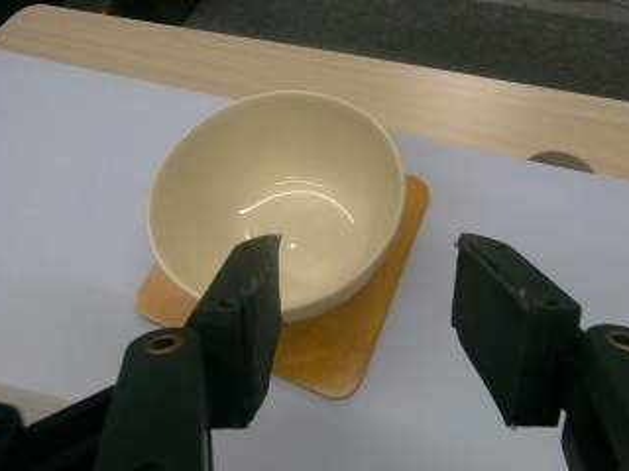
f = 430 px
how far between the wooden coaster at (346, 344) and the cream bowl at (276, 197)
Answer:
About 94 mm
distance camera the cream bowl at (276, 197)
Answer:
About 253 mm
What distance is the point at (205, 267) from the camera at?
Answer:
About 219 mm
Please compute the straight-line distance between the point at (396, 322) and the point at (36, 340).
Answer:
About 208 mm
